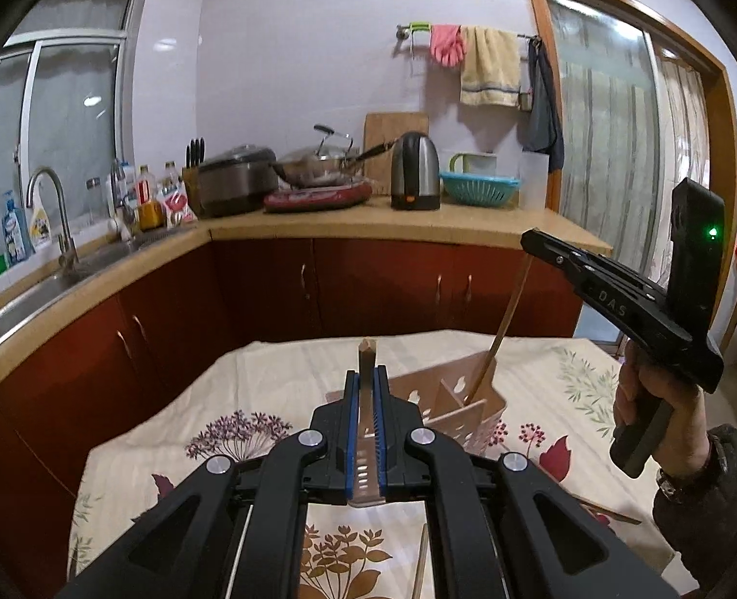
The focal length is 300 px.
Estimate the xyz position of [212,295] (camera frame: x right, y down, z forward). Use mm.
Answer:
(-502, -14, 865)

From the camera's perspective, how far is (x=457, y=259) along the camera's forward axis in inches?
26.72

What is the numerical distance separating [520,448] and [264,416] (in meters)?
0.384

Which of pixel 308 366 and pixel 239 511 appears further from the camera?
pixel 308 366

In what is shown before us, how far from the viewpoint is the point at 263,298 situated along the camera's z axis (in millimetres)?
880

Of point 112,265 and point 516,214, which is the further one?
point 516,214

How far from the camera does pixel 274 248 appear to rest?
0.789 meters

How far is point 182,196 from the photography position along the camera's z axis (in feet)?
3.045

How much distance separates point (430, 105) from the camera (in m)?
0.984

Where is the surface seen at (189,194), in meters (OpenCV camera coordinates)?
(-0.698, -0.416, 0.960)

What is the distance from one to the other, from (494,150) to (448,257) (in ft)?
2.203

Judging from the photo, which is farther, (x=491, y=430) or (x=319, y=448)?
(x=491, y=430)

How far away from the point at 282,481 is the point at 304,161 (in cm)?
93.0

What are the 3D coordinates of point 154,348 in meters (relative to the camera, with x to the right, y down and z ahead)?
(-0.556, 0.126, 0.619)

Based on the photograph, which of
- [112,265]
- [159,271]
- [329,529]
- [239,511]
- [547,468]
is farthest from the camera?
[159,271]

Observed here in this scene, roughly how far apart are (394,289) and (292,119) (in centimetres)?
95.8

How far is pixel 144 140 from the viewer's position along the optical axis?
91.7 cm

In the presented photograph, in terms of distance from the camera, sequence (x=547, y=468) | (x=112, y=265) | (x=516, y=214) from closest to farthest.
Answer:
(x=547, y=468) < (x=112, y=265) < (x=516, y=214)

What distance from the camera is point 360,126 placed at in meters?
1.086

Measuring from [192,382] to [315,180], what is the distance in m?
0.729

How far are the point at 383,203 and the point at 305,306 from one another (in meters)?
0.422

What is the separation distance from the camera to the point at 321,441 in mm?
74

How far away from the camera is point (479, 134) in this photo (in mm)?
989
